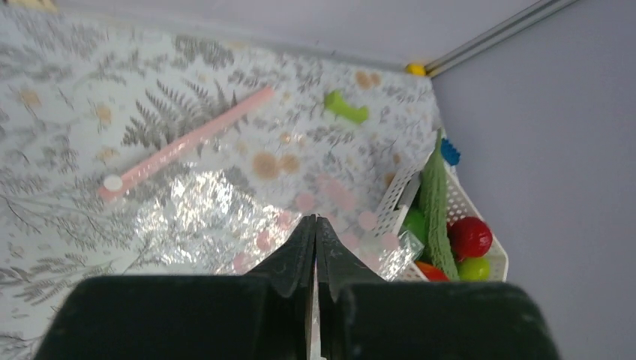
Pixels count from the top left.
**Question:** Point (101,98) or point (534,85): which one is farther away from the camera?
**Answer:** point (534,85)

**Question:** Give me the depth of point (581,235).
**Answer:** 61.9 cm

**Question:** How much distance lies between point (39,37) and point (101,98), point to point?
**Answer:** 7.5 cm

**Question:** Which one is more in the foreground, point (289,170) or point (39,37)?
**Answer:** point (39,37)

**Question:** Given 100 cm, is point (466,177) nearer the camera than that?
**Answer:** yes

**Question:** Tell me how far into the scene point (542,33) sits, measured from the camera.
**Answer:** 62.1 cm

